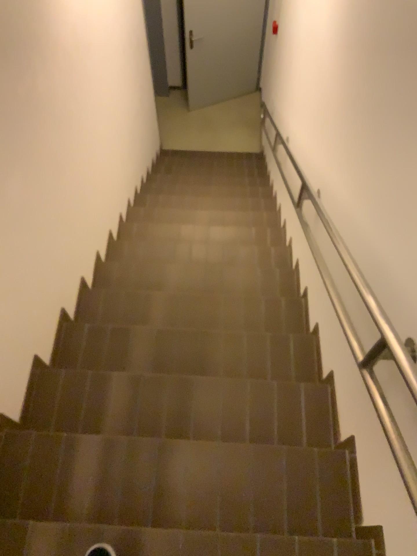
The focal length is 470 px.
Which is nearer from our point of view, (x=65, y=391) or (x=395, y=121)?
(x=395, y=121)

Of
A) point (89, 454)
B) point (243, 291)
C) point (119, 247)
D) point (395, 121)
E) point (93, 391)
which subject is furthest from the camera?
point (119, 247)

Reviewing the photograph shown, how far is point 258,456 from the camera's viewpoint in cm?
154

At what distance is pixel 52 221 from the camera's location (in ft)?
6.51

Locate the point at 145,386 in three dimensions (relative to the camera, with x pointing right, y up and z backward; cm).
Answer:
(-25, -47, -191)

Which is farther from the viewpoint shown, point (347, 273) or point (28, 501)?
point (347, 273)

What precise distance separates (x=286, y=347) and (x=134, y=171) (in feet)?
7.88

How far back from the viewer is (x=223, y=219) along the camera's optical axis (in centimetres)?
356

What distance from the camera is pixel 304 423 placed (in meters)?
1.78

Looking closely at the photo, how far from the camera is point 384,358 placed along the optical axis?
49.5 inches

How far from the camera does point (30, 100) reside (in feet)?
5.68

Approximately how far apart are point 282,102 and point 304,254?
1.57 m

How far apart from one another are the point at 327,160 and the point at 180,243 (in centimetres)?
135

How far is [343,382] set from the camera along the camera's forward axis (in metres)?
1.64

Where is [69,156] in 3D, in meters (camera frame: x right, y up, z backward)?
(-0.65, 0.55, -2.20)

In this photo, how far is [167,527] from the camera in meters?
1.38

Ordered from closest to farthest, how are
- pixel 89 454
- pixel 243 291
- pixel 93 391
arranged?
pixel 89 454
pixel 93 391
pixel 243 291

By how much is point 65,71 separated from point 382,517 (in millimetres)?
2104

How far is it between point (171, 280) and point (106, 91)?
126 centimetres

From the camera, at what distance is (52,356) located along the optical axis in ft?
6.64

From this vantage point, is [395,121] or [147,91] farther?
[147,91]

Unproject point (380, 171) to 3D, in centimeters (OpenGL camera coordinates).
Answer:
(51, 30, -137)

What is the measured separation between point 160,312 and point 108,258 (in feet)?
2.28
